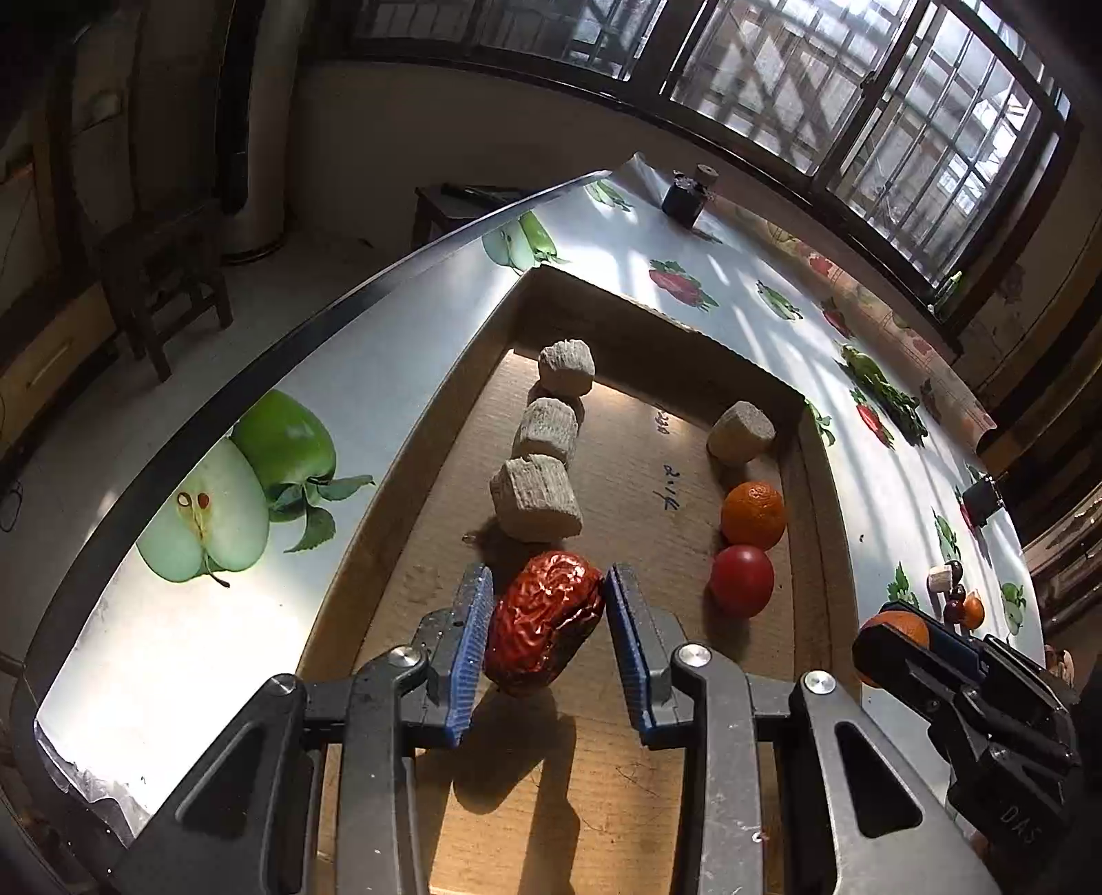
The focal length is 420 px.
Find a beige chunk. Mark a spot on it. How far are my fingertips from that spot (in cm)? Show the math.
Where the fingertips would meet: pixel (548, 574), depth ≈ 13.1 cm
Beige chunk: pixel (529, 489), depth ≈ 14.7 cm
Ahead = object depth − fingertip depth = 14.7 − 13.1 = 1.6 cm
Right of the fingertips ≈ -0.6 cm
Down from the fingertips ≈ -2.6 cm
Distance = √(ahead² + right² + down²) = √(1.6² + (-0.6)² + (-2.6)²) = 3.1 cm
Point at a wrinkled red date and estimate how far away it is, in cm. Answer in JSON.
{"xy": [552, 604], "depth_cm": 10.2}
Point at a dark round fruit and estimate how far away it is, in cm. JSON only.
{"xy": [740, 582], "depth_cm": 15.8}
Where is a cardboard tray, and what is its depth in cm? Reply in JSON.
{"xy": [552, 796], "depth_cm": 11.1}
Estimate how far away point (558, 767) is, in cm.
11.8
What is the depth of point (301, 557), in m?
0.133
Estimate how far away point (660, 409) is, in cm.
24.0
